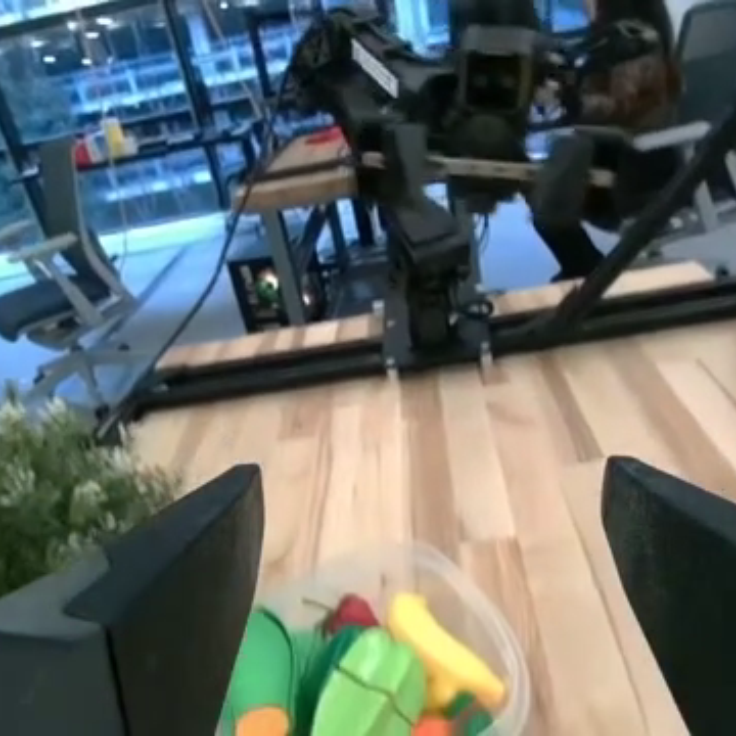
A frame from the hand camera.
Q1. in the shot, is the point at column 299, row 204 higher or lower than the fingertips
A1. Higher

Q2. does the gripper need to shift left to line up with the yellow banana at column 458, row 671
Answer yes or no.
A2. No

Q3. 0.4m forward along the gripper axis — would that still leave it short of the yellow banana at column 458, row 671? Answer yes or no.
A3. No

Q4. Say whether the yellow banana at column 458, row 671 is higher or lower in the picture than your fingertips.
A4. Lower

